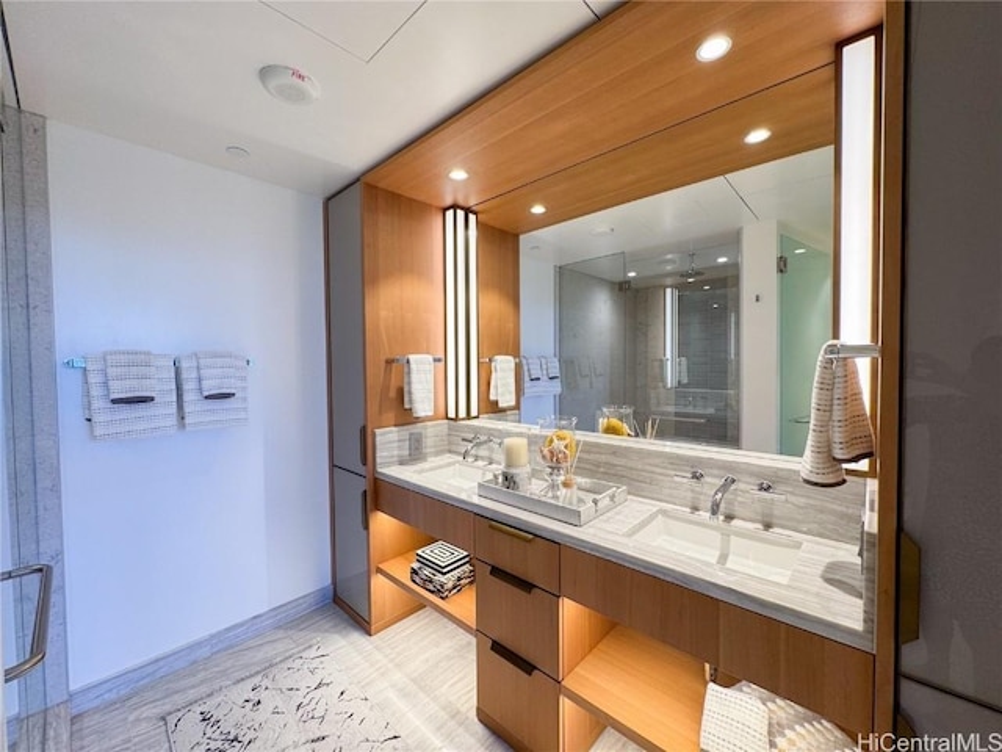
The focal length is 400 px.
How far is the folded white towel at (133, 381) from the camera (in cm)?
165.3
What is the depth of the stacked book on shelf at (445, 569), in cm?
198.7
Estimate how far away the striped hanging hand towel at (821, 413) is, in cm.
89.5
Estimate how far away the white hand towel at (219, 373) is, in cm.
190.3
